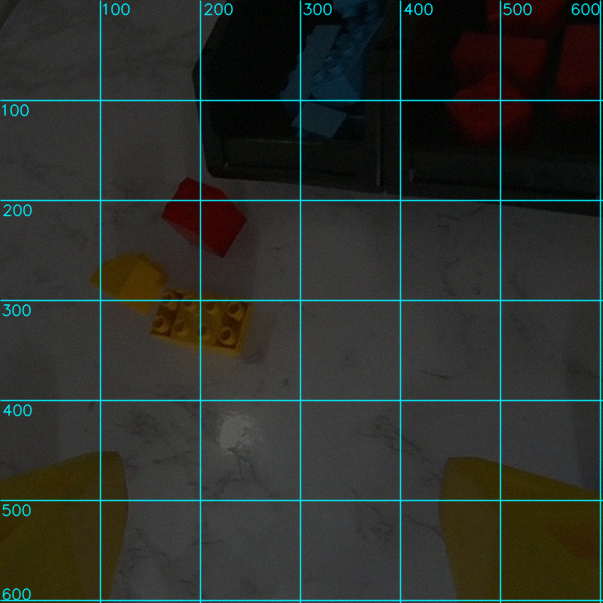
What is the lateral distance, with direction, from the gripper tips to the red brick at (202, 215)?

Left: 2.0 in.

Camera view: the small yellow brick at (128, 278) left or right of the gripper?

Left.

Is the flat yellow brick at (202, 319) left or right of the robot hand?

Left.

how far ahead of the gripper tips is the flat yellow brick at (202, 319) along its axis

Around 8.5 in.

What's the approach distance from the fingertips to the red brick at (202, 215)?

Around 9.8 in.

